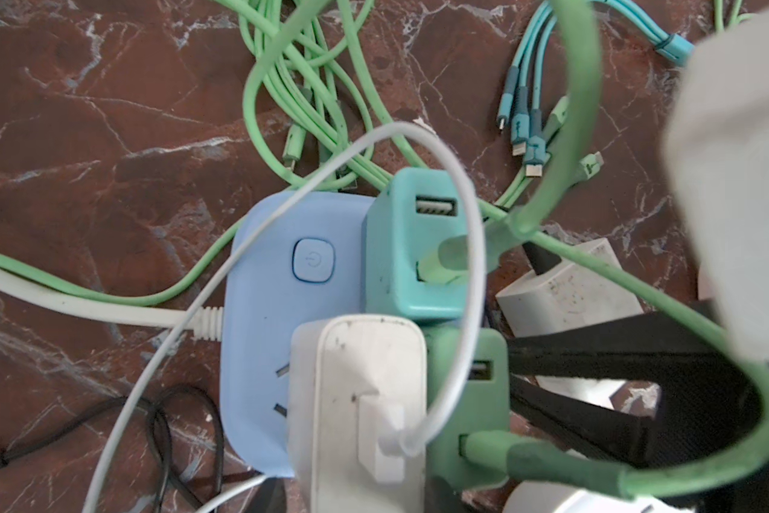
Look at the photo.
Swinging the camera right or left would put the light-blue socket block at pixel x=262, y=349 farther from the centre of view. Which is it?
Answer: right
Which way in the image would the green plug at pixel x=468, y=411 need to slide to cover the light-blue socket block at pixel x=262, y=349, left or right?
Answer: left
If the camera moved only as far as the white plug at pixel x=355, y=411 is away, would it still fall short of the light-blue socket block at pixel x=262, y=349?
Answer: yes
